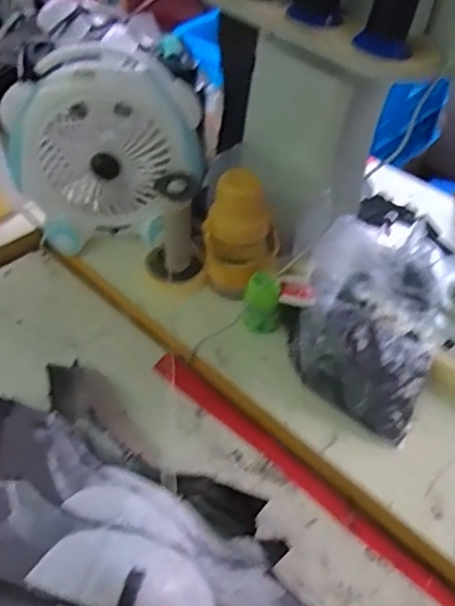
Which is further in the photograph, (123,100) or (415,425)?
(123,100)

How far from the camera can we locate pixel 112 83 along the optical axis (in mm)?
739

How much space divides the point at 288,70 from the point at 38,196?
0.41m

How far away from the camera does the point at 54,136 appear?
799mm

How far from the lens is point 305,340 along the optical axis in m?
0.71

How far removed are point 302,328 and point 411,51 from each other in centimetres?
32.2

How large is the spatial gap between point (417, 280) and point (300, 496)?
0.32 metres

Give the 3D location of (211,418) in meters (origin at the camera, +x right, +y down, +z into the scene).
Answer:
(-0.020, 0.141, 0.719)

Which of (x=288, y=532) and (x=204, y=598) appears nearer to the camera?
(x=204, y=598)

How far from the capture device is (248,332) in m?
0.76

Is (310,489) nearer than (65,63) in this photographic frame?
Yes

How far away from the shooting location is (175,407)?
2.376 ft

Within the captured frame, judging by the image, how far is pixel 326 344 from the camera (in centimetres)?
70.1

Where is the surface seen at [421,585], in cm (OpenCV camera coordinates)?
(19.4, 28.2, 58.6)

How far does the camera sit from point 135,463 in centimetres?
59.1

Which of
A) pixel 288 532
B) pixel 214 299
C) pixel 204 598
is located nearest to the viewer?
pixel 204 598

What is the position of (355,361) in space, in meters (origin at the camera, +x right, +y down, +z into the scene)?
(0.148, 0.067, 0.683)

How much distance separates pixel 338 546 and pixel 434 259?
0.46 meters

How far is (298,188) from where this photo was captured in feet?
2.69

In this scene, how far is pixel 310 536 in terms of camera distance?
0.62m

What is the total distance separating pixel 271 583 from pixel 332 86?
1.903 ft

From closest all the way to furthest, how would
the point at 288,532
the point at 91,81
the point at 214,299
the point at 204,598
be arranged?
the point at 204,598 < the point at 288,532 < the point at 91,81 < the point at 214,299

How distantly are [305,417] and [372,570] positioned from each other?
0.585 feet
